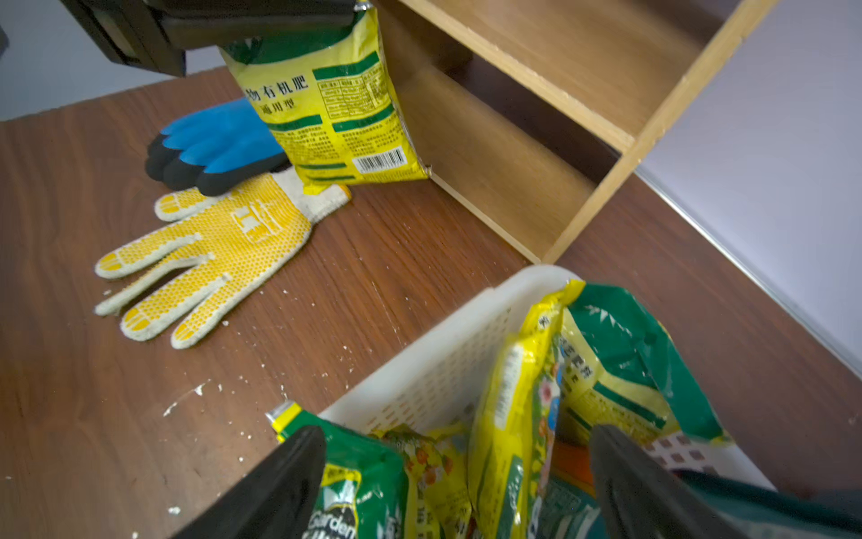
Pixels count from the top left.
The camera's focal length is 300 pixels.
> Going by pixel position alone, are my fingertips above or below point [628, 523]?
Above.
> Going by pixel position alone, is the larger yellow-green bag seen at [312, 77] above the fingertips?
Yes.
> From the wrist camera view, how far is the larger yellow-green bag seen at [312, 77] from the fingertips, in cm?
20.5
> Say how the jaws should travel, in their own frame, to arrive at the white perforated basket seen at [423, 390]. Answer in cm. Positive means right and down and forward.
-1.2, 7.0, 8.5
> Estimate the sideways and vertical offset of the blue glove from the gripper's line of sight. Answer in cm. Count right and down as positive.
-25.4, -5.2
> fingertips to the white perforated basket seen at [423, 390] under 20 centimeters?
Yes.
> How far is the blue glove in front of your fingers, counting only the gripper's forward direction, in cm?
30.2
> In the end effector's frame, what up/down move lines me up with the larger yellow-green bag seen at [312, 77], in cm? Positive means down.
-10.5
